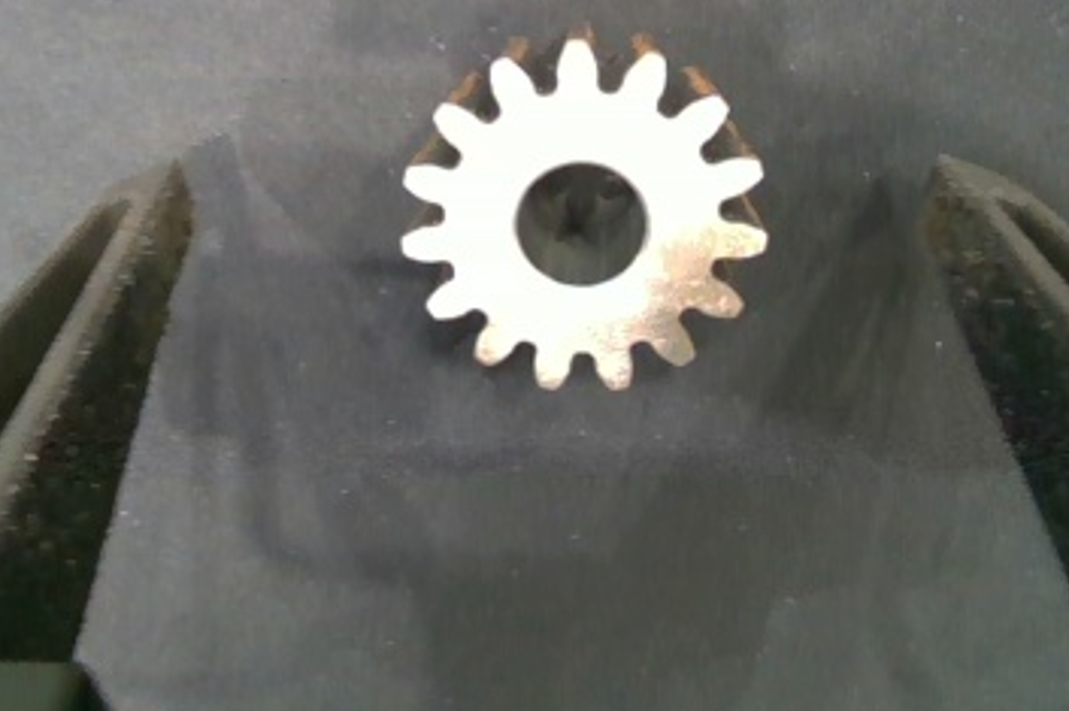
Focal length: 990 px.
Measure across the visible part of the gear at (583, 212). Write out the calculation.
Physical size: about 3.9 cm
Edge pixels: (461, 90), (682, 310)
Size in pixels = sqrt((682 - 461)^2 + (310 - 90)^2) = 312 px
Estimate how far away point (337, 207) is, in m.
0.143
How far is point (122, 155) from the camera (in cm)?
14.5
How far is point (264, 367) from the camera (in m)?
0.152
